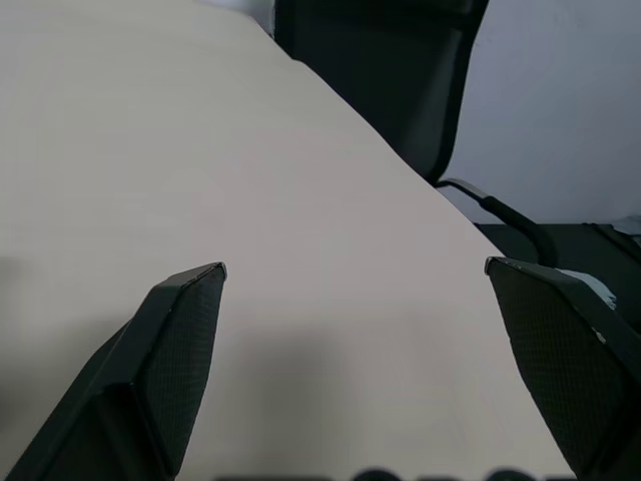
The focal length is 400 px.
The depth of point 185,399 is 77 mm.
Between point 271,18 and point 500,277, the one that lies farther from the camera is point 271,18.
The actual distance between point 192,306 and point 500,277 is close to 73 mm.
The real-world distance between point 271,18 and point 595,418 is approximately 815 mm.
